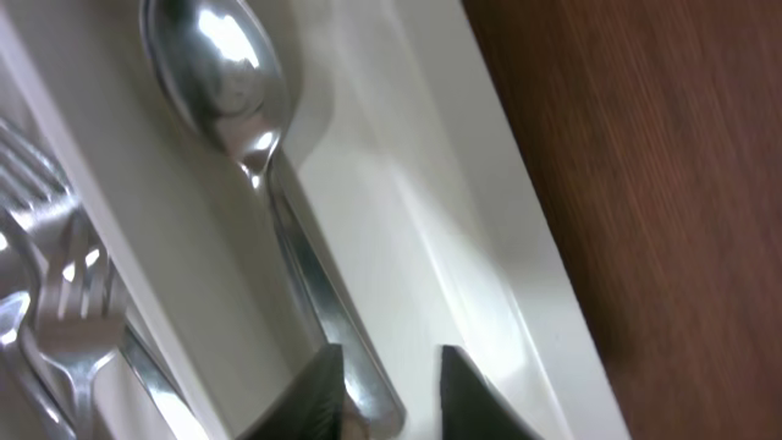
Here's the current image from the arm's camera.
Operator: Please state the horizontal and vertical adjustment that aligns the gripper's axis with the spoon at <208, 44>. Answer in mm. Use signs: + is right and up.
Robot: [-65, 69]
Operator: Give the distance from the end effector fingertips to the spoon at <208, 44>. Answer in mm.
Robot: 126
